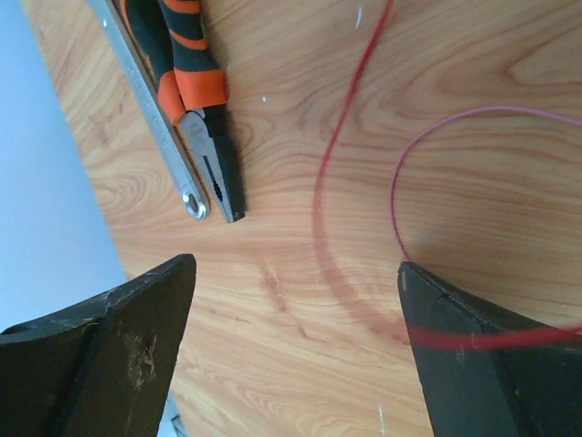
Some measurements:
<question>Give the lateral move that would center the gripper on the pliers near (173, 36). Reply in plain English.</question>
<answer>6.6 centimetres to the left to line up with the pliers.</answer>
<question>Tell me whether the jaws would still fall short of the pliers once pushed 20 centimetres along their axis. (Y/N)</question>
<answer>N</answer>
